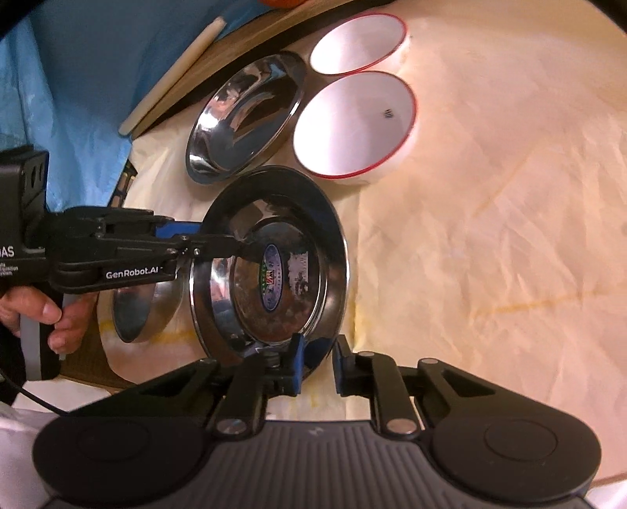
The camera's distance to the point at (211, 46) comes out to 25.6 centimeters.
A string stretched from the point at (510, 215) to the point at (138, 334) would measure 29.6 centimeters.
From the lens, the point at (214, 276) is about 20.5 centimeters away.
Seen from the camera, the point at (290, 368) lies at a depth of 9.3 centimeters.
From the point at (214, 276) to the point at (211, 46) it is 28.0 centimeters.
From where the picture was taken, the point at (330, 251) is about 16.0 centimeters away.
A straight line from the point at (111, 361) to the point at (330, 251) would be 36.8 centimeters long.
